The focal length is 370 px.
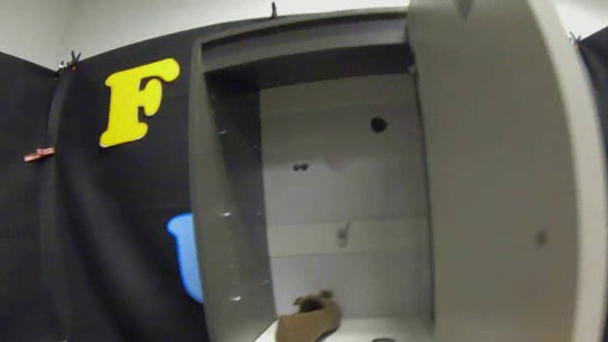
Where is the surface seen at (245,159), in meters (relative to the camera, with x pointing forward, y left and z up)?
(0.717, 0.114, 0.028)

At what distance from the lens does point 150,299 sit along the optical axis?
0.93 m

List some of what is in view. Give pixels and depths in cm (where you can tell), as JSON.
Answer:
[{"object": "cabinet door", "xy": [510, 185]}, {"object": "shoe cabinet", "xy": [242, 219], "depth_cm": 66.0}]

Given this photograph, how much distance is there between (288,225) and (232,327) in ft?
0.99

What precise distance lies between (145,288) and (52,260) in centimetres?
35.7

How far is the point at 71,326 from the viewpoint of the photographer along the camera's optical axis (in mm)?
896

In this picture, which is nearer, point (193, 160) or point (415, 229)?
point (193, 160)

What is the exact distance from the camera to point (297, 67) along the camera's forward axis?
0.71 m

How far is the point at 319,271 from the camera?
74.8 cm

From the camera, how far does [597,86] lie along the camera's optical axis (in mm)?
970

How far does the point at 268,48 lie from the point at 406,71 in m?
0.30

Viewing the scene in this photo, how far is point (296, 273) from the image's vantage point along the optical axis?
2.488 feet

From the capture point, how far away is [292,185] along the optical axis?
0.79m

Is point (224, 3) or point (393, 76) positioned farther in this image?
point (224, 3)

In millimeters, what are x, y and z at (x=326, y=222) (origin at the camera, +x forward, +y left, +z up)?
(760, -48, -123)

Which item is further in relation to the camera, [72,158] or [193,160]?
[72,158]

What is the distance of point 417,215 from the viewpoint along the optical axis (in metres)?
0.71

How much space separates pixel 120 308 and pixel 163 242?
0.27 metres
